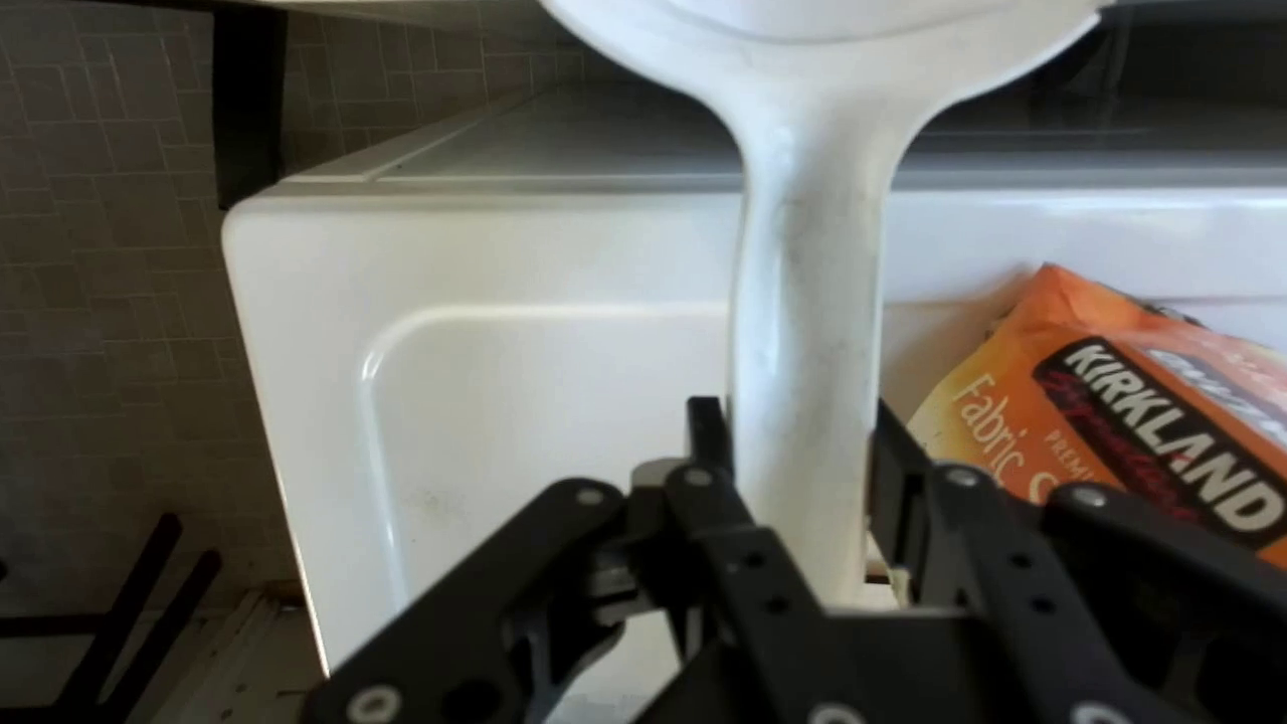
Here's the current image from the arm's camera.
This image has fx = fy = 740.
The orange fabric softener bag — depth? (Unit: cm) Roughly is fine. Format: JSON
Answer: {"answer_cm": 19}
